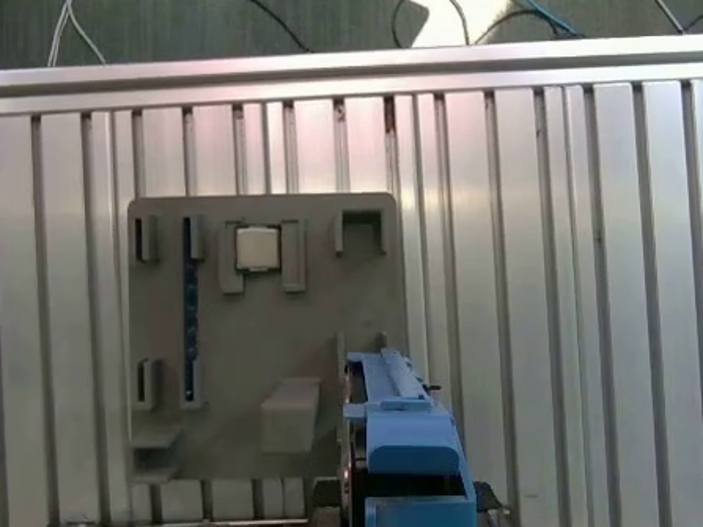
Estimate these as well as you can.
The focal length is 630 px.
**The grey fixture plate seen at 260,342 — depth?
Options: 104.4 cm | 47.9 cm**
47.9 cm

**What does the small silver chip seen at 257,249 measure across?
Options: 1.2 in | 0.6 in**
1.2 in

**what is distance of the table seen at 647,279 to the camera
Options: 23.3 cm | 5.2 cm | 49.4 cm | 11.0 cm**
49.4 cm

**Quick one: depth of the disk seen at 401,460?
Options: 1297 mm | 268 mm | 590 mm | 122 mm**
122 mm

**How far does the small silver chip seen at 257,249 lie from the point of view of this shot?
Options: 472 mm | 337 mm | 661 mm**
472 mm

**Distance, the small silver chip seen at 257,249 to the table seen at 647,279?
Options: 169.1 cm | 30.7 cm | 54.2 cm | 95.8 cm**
30.7 cm

